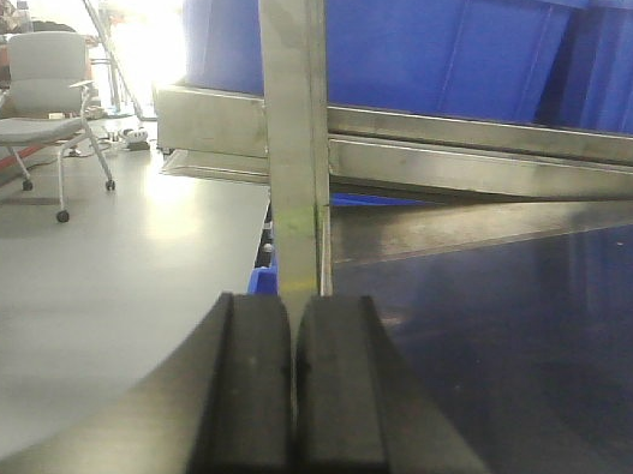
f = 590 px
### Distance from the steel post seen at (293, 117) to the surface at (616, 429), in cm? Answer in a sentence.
The 3D distance between the surface at (616, 429) and the steel post seen at (293, 117) comes to 39.0 centimetres.

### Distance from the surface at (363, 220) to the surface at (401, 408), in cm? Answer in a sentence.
The 3D distance between the surface at (401, 408) and the surface at (363, 220) comes to 52.0 centimetres.

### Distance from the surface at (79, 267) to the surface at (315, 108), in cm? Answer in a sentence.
The 3D distance between the surface at (315, 108) and the surface at (79, 267) comes to 195.5 centimetres.

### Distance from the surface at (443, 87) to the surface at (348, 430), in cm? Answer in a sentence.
The 3D distance between the surface at (348, 430) and the surface at (443, 87) comes to 68.6 centimetres.

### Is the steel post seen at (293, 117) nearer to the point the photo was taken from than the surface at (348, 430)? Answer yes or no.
no

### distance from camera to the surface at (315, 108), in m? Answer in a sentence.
The depth of the surface at (315, 108) is 0.599 metres.

